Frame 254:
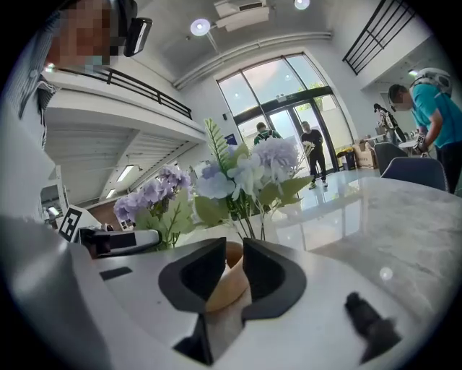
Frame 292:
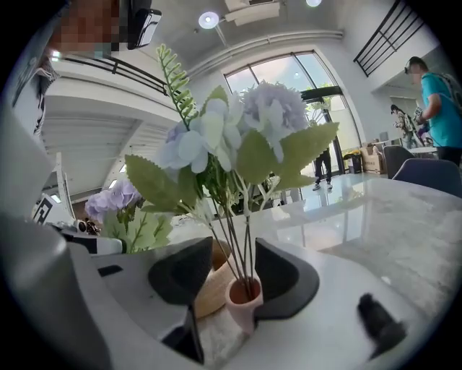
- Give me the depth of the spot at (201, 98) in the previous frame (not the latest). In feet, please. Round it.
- Approx. 10 feet.
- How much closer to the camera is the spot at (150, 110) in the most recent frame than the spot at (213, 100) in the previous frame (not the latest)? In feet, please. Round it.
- 6 feet.
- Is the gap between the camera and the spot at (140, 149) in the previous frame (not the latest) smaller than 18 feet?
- Yep.
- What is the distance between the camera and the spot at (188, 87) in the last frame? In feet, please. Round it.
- Approx. 10 feet.
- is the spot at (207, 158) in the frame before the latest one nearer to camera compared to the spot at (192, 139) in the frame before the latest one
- Nope.
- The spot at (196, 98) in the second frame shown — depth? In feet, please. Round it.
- Approx. 10 feet.
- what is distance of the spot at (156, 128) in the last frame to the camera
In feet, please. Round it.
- Approx. 7 feet.
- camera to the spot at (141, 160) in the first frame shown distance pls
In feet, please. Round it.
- Approx. 10 feet.
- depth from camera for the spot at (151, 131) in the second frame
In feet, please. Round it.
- Approx. 7 feet.
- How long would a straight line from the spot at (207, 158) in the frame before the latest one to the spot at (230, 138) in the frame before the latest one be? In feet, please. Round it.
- Approx. 3 feet.
